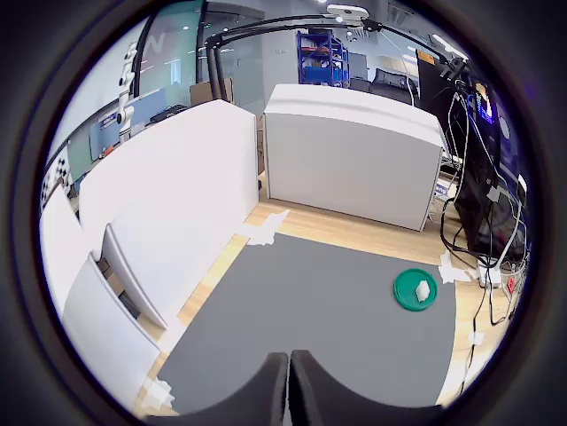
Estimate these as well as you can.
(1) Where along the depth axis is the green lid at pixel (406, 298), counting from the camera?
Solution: About 0.318 metres.
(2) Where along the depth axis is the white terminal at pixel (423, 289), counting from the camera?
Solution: About 0.315 metres.
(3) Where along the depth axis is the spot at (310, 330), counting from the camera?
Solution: About 0.294 metres.
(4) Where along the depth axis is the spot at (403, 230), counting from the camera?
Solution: About 0.455 metres.
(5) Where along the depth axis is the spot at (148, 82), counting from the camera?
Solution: About 2.477 metres.
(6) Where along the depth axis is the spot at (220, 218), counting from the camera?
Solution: About 0.395 metres.
